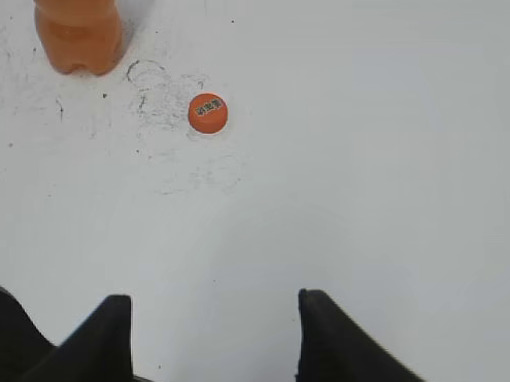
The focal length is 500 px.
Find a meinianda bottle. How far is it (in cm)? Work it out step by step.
Position in the image: (78, 35)
Opposite edges: (39, 38), (122, 38)
Span in pixels = 122 − 39 = 83 px
Physical span ≈ 5.9 cm
Depth = focal length × physical span ÷ span in pixels = 500 × 5.9 ÷ 83 = 35.5 cm
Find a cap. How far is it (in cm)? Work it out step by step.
Position in the image: (208, 112)
Opposite edges: (208, 93), (208, 134)
Span in pixels = 134 − 93 = 41 px
Physical span ≈ 3.1 cm
Depth = focal length × physical span ÷ span in pixels = 500 × 3.1 ÷ 41 = 37.8 cm
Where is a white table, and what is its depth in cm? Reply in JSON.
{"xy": [406, 154], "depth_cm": 38.4}
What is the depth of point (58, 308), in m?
0.308
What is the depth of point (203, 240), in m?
0.337
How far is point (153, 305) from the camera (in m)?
0.315
